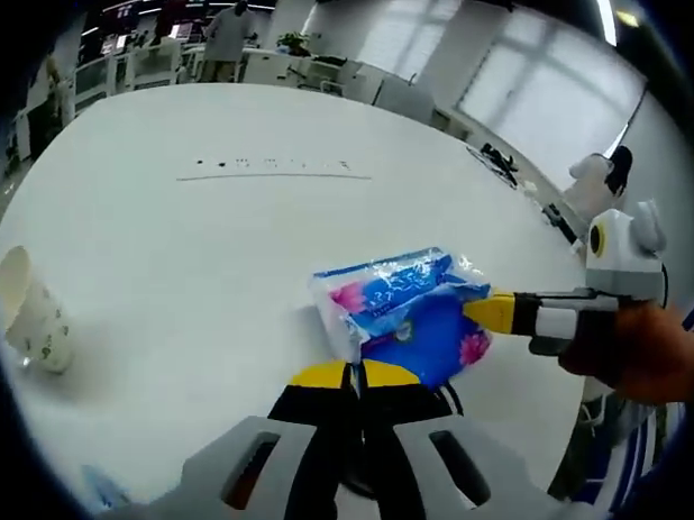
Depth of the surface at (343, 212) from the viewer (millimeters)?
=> roughly 297 mm
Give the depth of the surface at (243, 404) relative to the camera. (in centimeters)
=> roughly 13 cm
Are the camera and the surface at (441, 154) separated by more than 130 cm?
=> no
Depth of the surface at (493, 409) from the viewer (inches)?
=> roughly 7 in
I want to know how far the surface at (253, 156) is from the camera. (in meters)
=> roughly 0.31 m
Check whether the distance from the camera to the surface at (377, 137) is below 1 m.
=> yes
